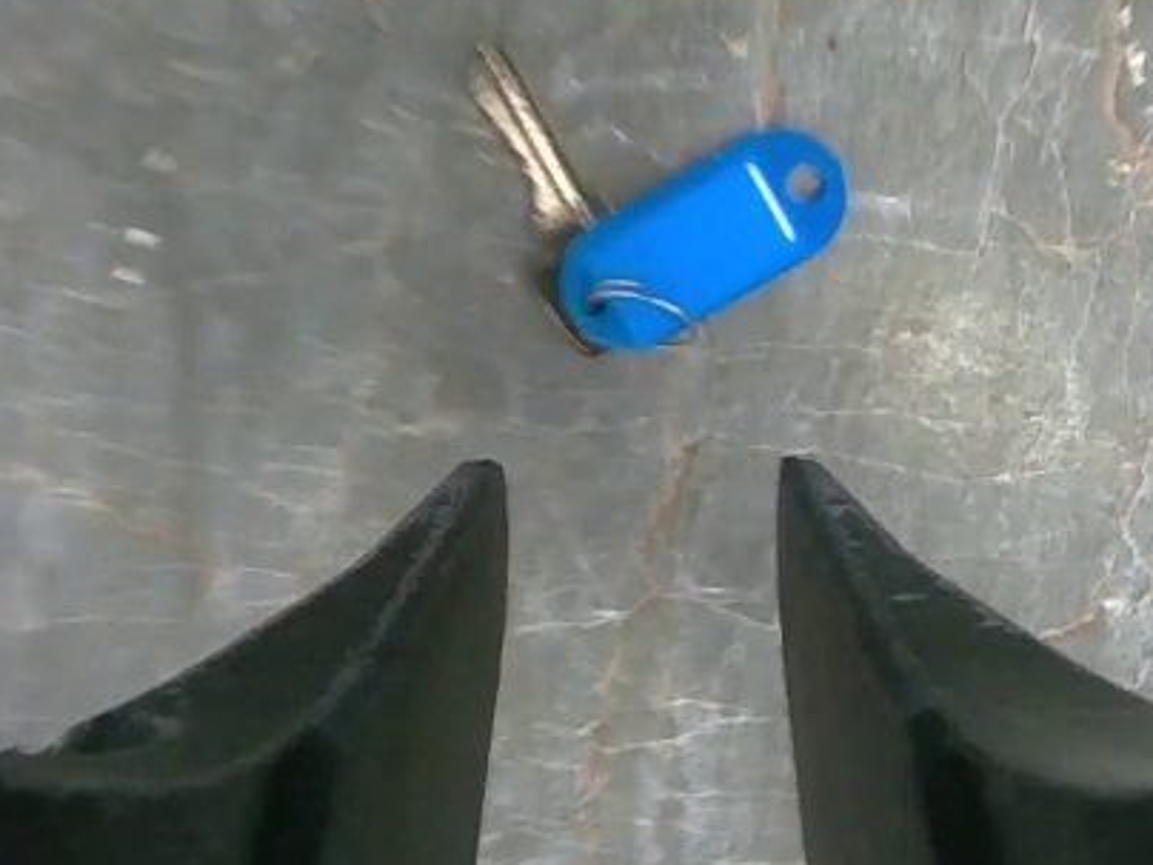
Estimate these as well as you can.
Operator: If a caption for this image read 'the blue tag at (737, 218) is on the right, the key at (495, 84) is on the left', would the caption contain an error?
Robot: No.
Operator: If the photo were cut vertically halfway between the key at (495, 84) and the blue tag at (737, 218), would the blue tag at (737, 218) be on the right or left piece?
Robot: Right.
